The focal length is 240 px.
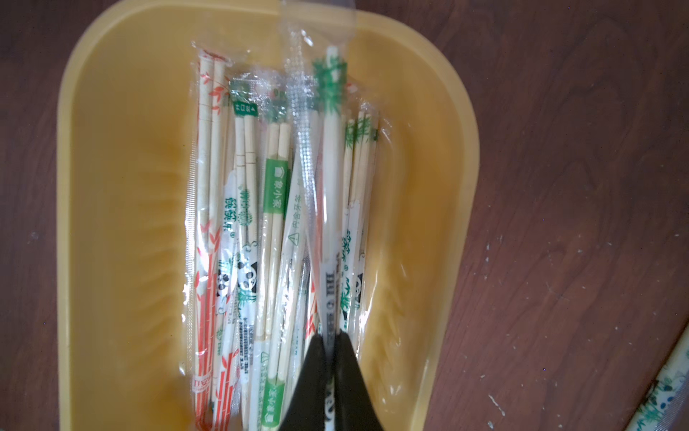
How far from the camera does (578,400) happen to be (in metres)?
0.165

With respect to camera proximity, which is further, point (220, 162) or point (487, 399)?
point (487, 399)

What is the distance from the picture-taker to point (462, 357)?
0.542 feet

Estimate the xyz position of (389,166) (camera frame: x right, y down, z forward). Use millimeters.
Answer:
(32, -26, 144)

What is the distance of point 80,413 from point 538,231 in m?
0.268

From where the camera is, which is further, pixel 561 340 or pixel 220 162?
pixel 561 340

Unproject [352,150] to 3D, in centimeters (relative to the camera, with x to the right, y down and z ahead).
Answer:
(0.9, -3.2, 13.1)

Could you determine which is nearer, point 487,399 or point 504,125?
point 504,125

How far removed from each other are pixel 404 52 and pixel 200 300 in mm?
158

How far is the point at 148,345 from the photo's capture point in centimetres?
15.3

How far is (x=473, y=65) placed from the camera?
144mm

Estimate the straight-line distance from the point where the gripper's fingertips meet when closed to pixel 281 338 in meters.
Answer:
0.062

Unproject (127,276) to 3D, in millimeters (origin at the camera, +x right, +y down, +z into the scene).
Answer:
(-115, 33, 134)

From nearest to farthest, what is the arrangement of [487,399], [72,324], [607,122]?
[72,324] → [607,122] → [487,399]

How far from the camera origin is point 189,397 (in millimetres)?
171

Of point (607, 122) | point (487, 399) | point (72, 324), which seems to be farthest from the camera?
point (487, 399)

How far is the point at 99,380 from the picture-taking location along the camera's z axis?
12.5 cm

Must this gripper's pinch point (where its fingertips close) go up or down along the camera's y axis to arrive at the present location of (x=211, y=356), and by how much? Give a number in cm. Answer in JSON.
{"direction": "down", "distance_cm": 3.7}

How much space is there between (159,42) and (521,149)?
0.200 meters

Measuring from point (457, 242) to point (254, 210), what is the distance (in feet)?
0.336

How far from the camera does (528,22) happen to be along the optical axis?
0.140 meters

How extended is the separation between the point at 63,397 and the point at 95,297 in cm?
4.2

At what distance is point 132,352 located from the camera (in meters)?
0.142

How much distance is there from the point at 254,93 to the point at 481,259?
0.541 ft

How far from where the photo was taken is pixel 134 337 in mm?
142

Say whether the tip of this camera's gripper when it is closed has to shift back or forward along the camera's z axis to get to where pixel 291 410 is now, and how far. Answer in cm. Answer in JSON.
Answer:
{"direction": "back", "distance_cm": 3.9}

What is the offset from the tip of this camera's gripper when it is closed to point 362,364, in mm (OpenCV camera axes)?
(17, 41, 62)
